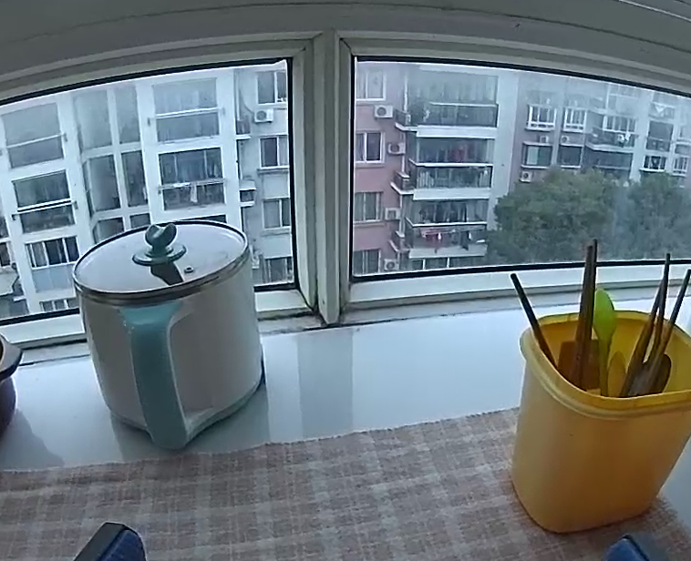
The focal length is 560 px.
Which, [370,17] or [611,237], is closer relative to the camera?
[370,17]

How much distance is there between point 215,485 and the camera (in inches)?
17.10

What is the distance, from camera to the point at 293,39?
1.787 ft

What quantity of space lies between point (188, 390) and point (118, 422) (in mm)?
110

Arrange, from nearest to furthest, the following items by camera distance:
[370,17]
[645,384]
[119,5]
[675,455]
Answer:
[675,455] → [645,384] → [119,5] → [370,17]

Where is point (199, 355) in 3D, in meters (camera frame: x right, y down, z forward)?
(-0.124, 0.061, 0.462)

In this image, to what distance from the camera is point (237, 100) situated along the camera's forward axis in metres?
0.606

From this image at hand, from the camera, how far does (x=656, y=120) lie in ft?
2.336

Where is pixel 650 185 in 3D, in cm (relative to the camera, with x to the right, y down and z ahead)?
(45.7, -16.1, 76.0)

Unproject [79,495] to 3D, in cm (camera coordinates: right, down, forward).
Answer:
(-23.0, 17.5, 41.7)

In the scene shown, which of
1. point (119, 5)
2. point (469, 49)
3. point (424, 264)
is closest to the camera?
point (119, 5)

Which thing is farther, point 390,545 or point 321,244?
point 321,244

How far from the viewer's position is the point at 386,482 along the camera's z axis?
0.439m

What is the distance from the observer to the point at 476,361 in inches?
23.84

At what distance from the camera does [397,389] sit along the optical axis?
1.833 ft

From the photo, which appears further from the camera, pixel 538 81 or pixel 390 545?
pixel 538 81

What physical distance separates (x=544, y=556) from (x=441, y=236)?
45.5cm

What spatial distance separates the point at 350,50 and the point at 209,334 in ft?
1.100

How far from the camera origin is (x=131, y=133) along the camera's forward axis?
1.956 feet

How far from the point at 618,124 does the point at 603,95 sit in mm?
51

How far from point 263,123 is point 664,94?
560 millimetres

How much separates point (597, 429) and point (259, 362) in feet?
1.099

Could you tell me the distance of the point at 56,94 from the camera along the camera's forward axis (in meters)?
0.552
